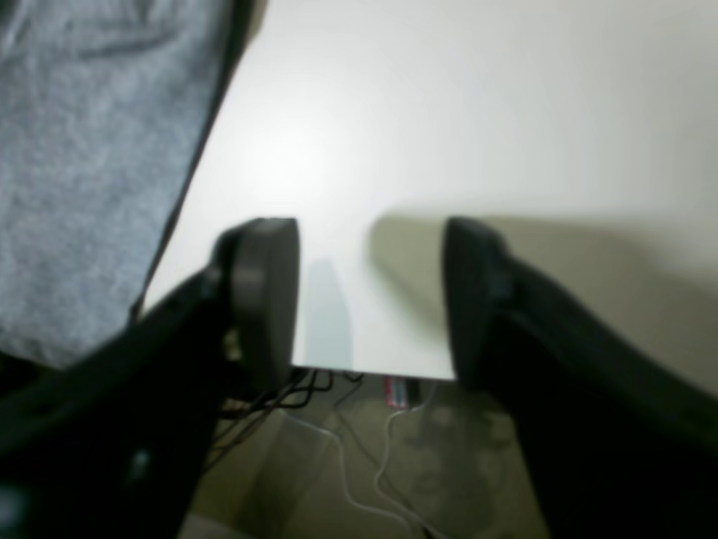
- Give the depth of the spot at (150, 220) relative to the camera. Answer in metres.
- Maybe 0.192 m.
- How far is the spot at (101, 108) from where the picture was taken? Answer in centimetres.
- Roughly 18.3 cm from the viewpoint.
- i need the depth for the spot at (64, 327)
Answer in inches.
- Looks like 9.3 in.
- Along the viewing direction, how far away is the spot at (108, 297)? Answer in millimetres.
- Its depth is about 219 mm.
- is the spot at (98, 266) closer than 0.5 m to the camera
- yes
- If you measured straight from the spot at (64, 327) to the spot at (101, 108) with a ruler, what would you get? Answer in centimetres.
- Approximately 12.9 cm.
